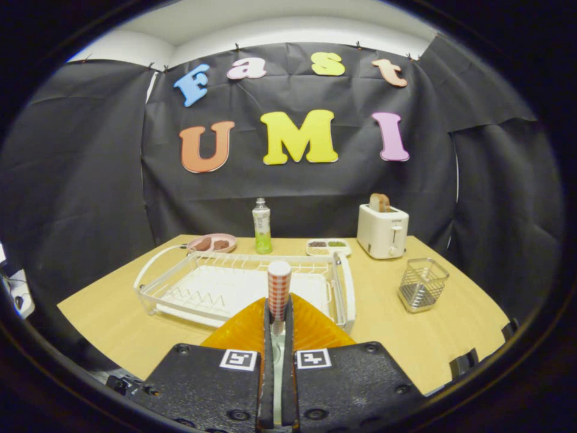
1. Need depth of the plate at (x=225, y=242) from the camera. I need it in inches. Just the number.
29.5
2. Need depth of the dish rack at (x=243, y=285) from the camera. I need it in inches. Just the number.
17.2
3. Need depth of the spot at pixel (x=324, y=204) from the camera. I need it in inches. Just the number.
34.9
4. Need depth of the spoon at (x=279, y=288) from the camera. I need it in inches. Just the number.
4.1
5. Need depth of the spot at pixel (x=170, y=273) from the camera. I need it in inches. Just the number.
14.7
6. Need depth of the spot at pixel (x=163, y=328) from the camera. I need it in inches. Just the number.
9.7
